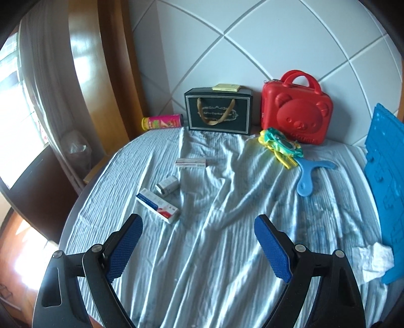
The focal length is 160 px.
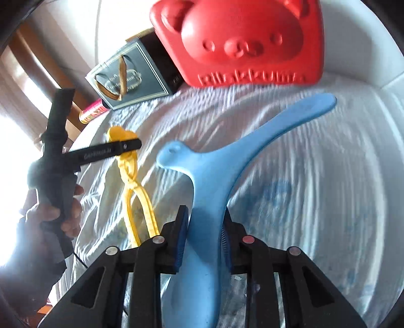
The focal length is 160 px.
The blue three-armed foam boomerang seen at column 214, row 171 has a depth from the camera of 13.3 centimetres.
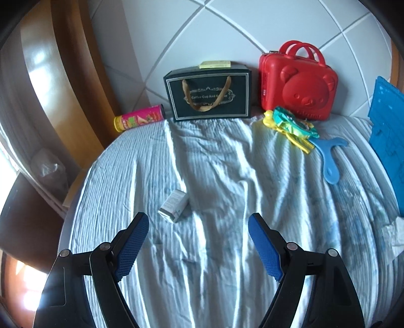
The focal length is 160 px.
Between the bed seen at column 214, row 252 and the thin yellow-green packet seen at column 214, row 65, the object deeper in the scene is the thin yellow-green packet.
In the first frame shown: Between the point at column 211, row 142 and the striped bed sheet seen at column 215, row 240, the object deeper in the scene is the point at column 211, row 142.
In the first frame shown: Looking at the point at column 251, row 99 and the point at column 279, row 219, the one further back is the point at column 251, row 99.
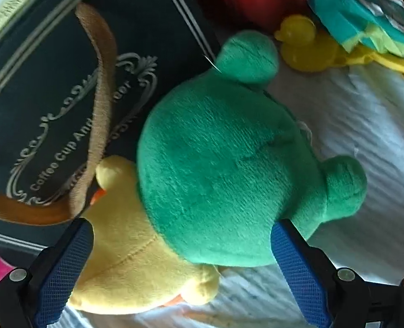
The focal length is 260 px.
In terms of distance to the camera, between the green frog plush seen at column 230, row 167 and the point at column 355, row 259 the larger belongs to the point at column 355, row 259.
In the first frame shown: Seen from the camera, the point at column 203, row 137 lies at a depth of 62.0 centimetres.
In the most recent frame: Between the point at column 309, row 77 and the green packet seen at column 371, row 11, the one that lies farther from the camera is the point at column 309, row 77.
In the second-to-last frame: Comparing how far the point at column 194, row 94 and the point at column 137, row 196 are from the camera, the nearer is the point at column 137, row 196.
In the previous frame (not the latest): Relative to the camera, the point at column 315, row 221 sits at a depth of 23.5 centimetres.
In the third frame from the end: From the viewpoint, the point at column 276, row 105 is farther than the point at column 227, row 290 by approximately 8.5 centimetres.
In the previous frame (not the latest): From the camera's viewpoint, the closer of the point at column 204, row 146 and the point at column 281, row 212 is the point at column 281, row 212.
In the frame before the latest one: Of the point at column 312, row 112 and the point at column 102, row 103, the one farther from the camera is the point at column 102, row 103.
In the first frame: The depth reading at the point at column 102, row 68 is 52.8 centimetres.
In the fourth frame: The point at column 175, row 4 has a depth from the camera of 15.0 centimetres.
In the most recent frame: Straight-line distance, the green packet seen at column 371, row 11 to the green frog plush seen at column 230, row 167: 16.6 centimetres.
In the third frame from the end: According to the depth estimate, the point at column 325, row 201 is 12.1 centimetres from the camera.
